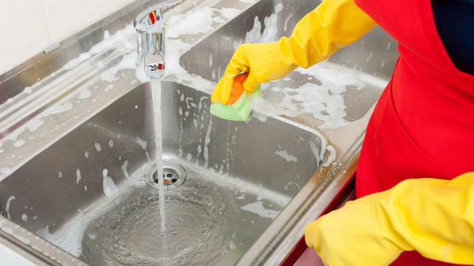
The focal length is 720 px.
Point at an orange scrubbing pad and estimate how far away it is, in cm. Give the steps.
Location: (237, 88)
Opposite edges: (230, 104), (243, 73)
Apparent span = √((243 - 230)² + (104 - 73)²) = 34 px
Actual span ≈ 6.0 cm
Distance = focal length · actual span / apparent span = 720 · 6.0 / 34 = 127.1 cm
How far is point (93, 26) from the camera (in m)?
1.361
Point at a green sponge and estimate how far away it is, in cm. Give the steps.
Location: (236, 107)
Opposite edges: (215, 115), (261, 95)
Apparent span = √((261 - 215)² + (115 - 95)²) = 50 px
Actual span ≈ 8.8 cm
Distance = focal length · actual span / apparent span = 720 · 8.8 / 50 = 126.7 cm
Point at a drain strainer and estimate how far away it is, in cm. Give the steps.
Location: (169, 176)
Opposite edges: (148, 184), (185, 170)
Apparent span = √((185 - 148)² + (184 - 170)²) = 40 px
Actual span ≈ 7.7 cm
Distance = focal length · actual span / apparent span = 720 · 7.7 / 40 = 138.6 cm
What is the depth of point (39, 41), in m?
1.261
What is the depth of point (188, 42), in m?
1.438
